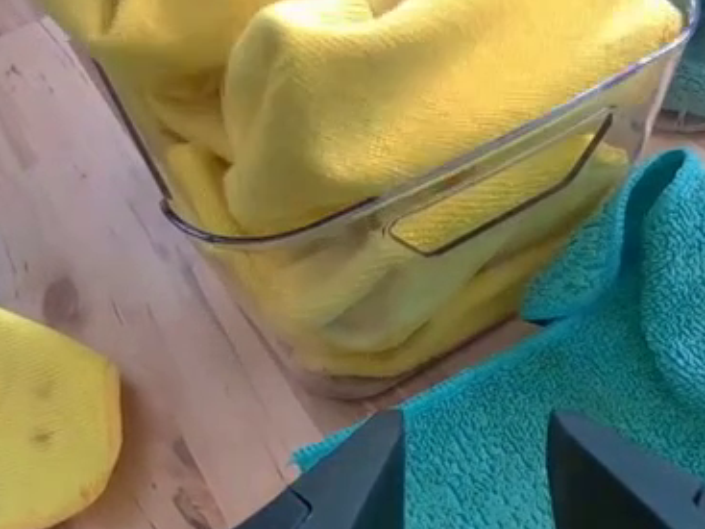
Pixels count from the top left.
Determine whether the teal towel at pixel (702,443) is down or up from the yellow-filled basket at pixel (433,174) in the image. down
Compared with the yellow-filled basket at pixel (433,174), is the teal towel at pixel (702,443) further right or left in the photo? right
